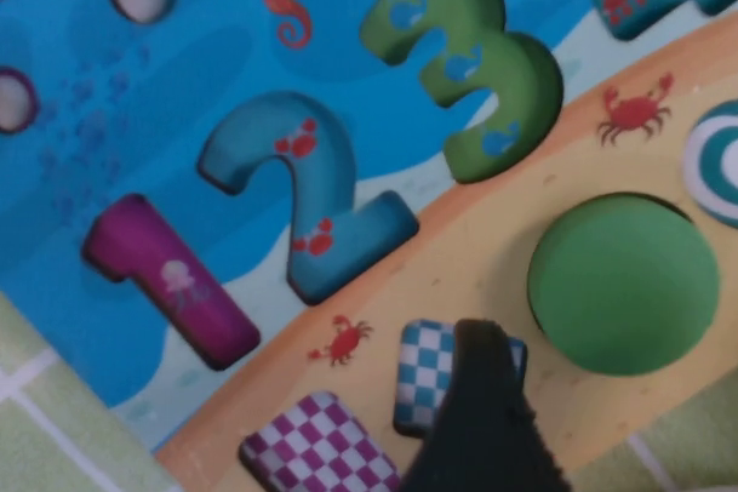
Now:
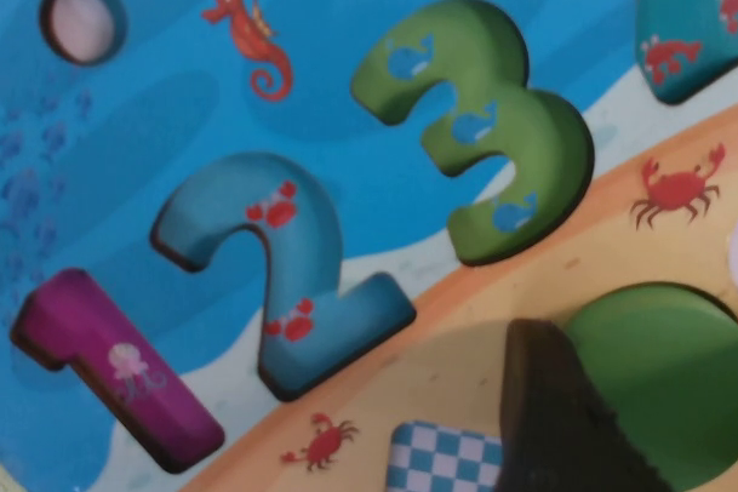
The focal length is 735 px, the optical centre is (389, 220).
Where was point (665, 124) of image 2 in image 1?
[621, 57]
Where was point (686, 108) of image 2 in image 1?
[638, 43]
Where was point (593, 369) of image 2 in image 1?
[568, 266]
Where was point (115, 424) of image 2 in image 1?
[168, 330]
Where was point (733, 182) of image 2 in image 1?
[681, 104]
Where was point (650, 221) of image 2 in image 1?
[613, 140]
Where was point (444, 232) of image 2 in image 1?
[440, 154]
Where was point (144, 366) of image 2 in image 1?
[192, 280]
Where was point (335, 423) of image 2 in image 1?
[353, 323]
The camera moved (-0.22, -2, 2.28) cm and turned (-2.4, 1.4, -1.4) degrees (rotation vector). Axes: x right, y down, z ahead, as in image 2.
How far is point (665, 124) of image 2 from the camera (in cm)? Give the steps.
In image 1: (621, 57)
Lens distortion: small
Without the rotation = (621, 57) rotated by (2.4, -1.4, 1.4) degrees = (608, 31)
Shift in y = 31 - 124 = -93 px
Pixels from centre = 31 - 220 = -189 px
Depth = (focal length * move down - pixels from centre * move ahead) / shift = (735 * (-2) - (-189) * 2.28) / (-93) = (-1470 - (-430.92)) / (-93) = -1039.08 / (-93) = 11.2 cm
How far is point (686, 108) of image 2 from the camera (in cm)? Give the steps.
In image 1: (638, 43)
Lens distortion: small
Without the rotation = (638, 43) rotated by (2.4, -1.4, 1.4) degrees = (625, 18)
Shift in y = 18 - 108 = -90 px
Pixels from centre = 18 - 220 = -202 px
Depth = (focal length * move down - pixels from centre * move ahead) / shift = (735 * (-2) - (-202) * 2.28) / (-90) = (-1470 - (-460.56)) / (-90) = -1009.44 / (-90) = 11.2 cm
